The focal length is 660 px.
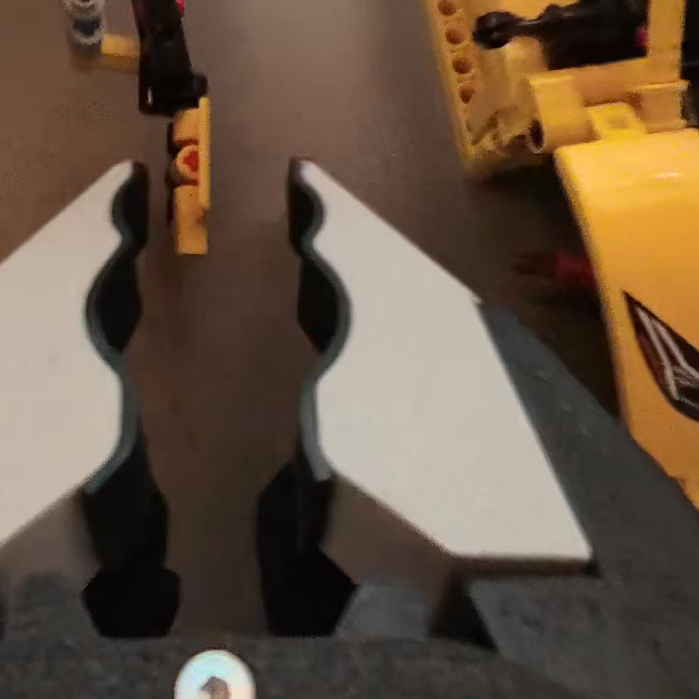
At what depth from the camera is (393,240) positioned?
4.28 inches

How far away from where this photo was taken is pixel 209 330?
15.4 centimetres

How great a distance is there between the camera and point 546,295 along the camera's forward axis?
0.539 ft

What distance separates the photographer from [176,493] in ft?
0.494

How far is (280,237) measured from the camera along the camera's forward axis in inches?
6.21

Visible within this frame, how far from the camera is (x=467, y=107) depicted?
0.154 meters

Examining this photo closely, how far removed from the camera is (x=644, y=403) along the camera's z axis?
0.117m

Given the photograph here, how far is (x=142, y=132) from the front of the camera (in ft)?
0.509
